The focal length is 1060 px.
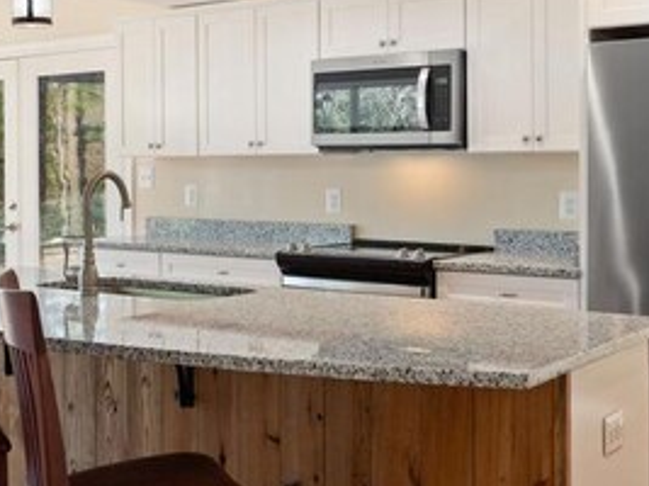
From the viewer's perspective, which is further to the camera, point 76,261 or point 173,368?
point 76,261

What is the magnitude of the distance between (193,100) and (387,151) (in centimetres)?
111

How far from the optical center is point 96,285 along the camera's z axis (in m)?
3.14

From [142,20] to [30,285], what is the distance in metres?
2.67

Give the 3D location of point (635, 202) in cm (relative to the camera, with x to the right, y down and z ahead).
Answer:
(113, -16, 405)

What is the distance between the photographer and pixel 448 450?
2.41 metres

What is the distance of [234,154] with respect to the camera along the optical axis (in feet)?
18.0

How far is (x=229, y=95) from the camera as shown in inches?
213

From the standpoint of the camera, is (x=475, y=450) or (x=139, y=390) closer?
(x=475, y=450)

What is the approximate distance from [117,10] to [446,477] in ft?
15.0

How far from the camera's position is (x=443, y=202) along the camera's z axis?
5216 millimetres

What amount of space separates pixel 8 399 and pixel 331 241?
2464 millimetres

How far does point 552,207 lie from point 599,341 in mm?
2642

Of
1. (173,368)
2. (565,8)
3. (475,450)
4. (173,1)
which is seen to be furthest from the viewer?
(173,1)

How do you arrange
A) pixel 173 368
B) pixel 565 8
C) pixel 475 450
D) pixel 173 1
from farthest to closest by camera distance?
pixel 173 1
pixel 565 8
pixel 173 368
pixel 475 450

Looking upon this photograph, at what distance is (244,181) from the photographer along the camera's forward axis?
5.84m

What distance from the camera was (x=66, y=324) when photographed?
2.51m

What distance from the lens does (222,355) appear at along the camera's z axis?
83.6 inches

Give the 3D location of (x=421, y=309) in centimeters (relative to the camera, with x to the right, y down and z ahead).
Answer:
(25, 17, 283)

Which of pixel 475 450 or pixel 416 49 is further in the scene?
pixel 416 49

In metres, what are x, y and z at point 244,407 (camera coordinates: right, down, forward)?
(-0.21, 0.42, 2.73)

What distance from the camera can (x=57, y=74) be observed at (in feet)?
21.8

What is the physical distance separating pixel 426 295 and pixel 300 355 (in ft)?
7.93
